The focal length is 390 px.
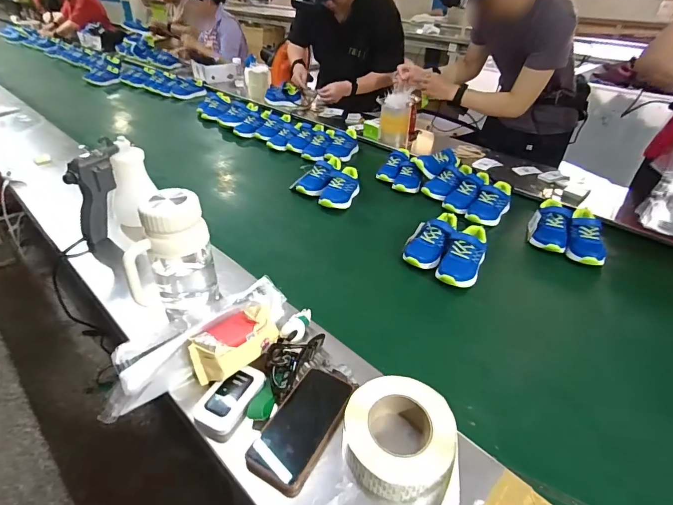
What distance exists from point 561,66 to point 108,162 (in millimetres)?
1222

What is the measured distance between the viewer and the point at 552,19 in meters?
1.079

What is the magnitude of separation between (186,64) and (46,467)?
2252mm

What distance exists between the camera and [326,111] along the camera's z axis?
1686mm

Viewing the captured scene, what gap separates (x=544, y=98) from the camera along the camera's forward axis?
1.260 metres

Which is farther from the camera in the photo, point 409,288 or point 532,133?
point 532,133

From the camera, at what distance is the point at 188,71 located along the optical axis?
2361mm

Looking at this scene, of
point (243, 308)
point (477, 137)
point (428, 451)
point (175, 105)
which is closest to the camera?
point (428, 451)

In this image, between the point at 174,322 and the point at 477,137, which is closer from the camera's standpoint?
the point at 174,322

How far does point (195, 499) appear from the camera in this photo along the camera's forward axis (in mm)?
1132

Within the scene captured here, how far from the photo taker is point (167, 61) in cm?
246.4

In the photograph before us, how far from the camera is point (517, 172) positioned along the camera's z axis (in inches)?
47.90

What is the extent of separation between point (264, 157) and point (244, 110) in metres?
0.345

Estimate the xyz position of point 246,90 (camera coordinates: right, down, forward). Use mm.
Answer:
(-471, -849, 2016)

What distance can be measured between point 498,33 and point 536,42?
0.146 m

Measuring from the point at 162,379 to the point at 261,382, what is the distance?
14.4 centimetres

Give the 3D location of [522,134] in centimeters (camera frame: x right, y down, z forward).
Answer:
(67.5, -43.1, 140.5)

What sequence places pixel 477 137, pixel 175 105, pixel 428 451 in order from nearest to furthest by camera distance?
pixel 428 451 → pixel 477 137 → pixel 175 105

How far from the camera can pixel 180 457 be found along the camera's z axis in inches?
47.32

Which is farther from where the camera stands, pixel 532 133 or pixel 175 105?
pixel 175 105

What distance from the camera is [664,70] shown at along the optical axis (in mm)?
903

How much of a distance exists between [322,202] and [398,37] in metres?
0.884

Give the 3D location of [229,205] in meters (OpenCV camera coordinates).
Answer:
(-0.296, -0.130, 1.070)
